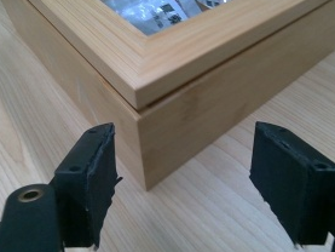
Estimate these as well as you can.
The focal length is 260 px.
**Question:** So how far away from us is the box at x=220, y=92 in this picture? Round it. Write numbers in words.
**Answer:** Fourteen centimetres

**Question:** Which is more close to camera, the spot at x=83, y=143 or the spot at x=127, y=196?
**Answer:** The spot at x=83, y=143

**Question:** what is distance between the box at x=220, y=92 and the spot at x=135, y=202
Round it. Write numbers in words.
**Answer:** Eight centimetres

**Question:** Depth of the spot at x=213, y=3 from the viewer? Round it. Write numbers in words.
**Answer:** Eighteen centimetres

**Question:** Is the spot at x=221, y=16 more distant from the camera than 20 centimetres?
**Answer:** No

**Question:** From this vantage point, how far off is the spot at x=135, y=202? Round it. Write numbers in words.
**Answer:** Sixteen centimetres

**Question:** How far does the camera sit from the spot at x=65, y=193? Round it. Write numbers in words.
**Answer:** Seven centimetres

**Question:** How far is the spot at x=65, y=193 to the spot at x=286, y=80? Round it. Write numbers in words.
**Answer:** Nineteen centimetres

